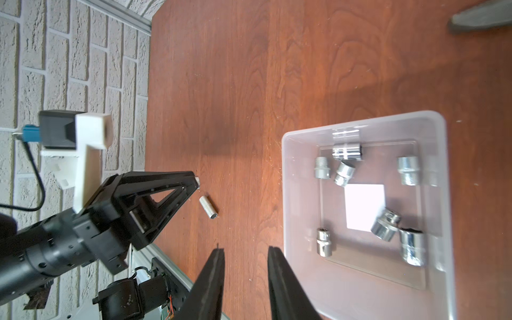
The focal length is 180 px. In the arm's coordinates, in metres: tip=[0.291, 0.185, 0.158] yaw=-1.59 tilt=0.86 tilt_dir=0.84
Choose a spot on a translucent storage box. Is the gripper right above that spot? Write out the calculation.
Translucent storage box: at (361, 283)
Where the gripper would land: (334, 210)
Error right in the image ≈ 0.026 m
Error up in the image ≈ -0.066 m
Image right, in the arm's axes = (cos(yaw), sin(yaw)) = (cos(-1.59), sin(-1.59)) = (-0.019, -1.000)
Image up, in the arm's axes = (-sin(yaw), cos(yaw)) = (1.000, -0.019)
Move = error right × image right + error up × image up = 0.026 × (-0.019, -1.000) + (-0.066) × (1.000, -0.019) = (-0.066, -0.025) m
New position = tip + move = (0.291, 0.185) + (-0.066, -0.025) = (0.225, 0.160) m
Length of the move = √((-0.066)² + (-0.025)²) = 0.071 m
Lined up (within 0.02 m)? 0.071 ≥ 0.02, so no
